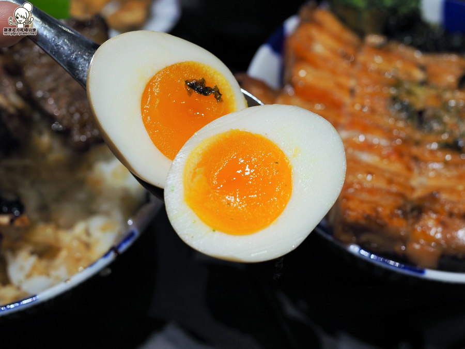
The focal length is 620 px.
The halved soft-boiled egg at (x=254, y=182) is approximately 4.4 centimetres in width.
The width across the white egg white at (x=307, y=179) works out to 4.3 centimetres.
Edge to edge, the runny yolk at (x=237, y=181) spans 3.2 centimetres.
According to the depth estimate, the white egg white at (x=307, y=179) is 18.4 centimetres from the camera.
